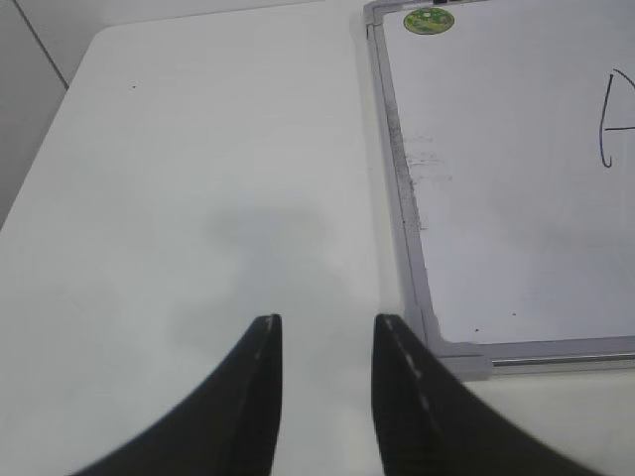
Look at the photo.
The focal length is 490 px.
depth reading for point (x=115, y=132) = 50.5 cm
depth reading for point (x=625, y=87) = 45.1 cm
depth reading for point (x=132, y=179) = 45.7 cm
depth reading for point (x=355, y=138) = 46.2 cm
depth reading for point (x=138, y=44) = 61.4 cm
depth reading for point (x=498, y=328) = 32.2 cm
viewer distance to point (x=626, y=94) = 44.6 cm
line length point (x=115, y=132) to point (x=138, y=44) = 17.0 cm
